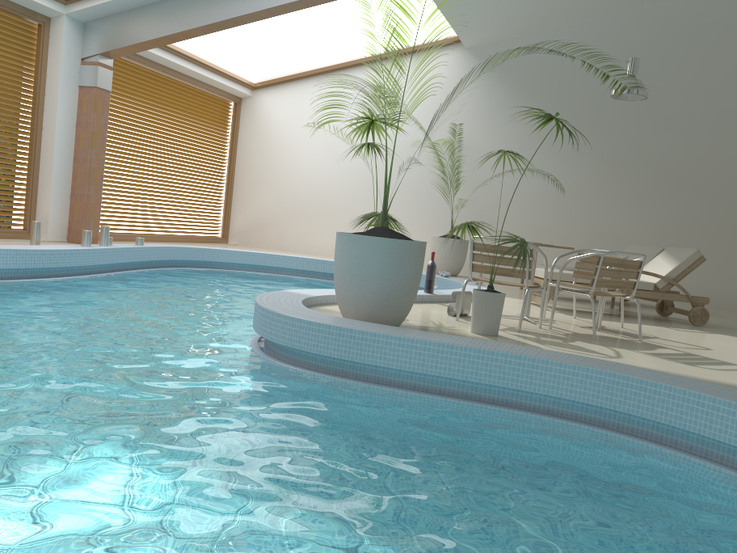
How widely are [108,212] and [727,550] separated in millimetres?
10850

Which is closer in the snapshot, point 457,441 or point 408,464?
point 408,464

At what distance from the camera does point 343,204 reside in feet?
46.2

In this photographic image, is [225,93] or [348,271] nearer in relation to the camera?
[348,271]

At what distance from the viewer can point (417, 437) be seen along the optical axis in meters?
3.41

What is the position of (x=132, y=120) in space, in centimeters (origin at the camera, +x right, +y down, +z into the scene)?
(-391, -260, 1188)

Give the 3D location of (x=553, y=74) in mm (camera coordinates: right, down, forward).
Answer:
(3272, -3575, 12759)

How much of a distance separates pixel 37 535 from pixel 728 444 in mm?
3105

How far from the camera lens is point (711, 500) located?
300 centimetres

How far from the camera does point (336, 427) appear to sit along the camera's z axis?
3.43 meters

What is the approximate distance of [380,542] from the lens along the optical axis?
2231 millimetres

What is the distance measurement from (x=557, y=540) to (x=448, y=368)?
188 centimetres

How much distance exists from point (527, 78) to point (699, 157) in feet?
10.6

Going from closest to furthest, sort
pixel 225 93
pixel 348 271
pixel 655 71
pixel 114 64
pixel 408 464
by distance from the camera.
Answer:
pixel 408 464 < pixel 348 271 < pixel 114 64 < pixel 655 71 < pixel 225 93

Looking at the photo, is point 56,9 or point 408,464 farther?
point 56,9

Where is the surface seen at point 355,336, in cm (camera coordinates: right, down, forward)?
(-8, 37, 442)

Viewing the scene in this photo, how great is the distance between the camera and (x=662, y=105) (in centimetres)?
1222

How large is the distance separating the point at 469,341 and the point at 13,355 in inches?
106

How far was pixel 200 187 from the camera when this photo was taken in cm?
1413

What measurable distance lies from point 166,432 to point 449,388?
188cm

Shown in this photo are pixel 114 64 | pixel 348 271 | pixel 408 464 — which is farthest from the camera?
pixel 114 64

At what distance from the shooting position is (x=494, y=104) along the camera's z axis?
13100 millimetres

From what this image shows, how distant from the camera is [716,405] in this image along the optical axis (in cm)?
350
